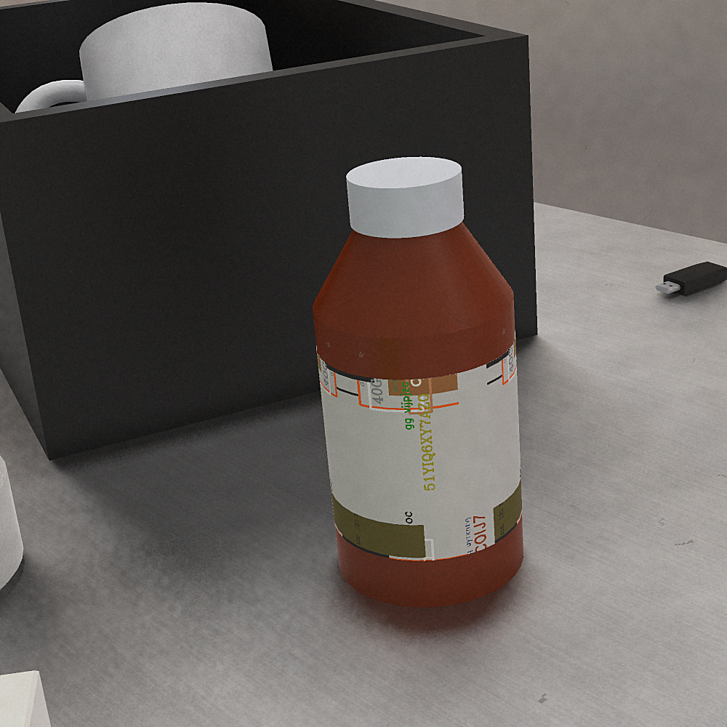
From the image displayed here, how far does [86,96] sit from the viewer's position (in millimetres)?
595

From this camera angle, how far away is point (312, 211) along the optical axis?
47.6 centimetres

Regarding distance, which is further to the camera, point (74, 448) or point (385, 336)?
point (74, 448)

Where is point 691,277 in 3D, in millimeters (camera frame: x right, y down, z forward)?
(140, -37, 563)

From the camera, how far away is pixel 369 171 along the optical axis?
34.6 centimetres

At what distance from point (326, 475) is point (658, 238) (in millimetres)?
267

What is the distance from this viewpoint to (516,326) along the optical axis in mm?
530

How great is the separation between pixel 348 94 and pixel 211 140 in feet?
0.172

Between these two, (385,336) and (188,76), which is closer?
(385,336)

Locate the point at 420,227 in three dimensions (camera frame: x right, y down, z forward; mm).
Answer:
(14, -34, 333)

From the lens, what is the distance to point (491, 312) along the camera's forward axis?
33.9 cm

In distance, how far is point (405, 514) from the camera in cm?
35.2

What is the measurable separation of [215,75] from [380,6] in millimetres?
82

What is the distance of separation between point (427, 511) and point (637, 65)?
20.56 inches

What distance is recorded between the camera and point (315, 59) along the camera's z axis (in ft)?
2.155

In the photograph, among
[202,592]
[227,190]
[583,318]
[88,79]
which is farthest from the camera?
[88,79]

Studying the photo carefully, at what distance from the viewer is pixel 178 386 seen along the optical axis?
0.477 metres

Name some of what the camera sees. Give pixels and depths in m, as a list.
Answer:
- bottle [419, 393]: 0.337 m
